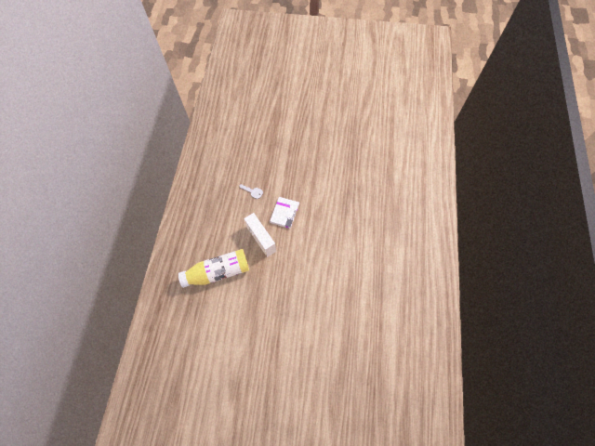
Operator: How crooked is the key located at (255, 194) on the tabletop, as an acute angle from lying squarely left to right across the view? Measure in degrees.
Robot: Approx. 28 deg.
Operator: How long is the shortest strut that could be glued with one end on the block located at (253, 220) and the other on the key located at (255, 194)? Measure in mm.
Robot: Approx. 56 mm.
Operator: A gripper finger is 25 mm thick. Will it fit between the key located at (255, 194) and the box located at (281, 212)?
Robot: Yes.
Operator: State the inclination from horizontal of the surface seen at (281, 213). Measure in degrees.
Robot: Approx. 0 deg.
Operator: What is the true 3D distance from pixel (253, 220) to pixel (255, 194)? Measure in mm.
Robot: Approx. 93 mm.
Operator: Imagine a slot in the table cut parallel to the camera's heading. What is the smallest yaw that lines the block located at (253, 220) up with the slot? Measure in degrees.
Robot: Approx. 32 deg.
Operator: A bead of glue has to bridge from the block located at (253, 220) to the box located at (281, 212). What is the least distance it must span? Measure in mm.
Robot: Approx. 24 mm.
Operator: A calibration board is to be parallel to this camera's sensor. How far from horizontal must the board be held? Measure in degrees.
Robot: Approx. 24 deg.
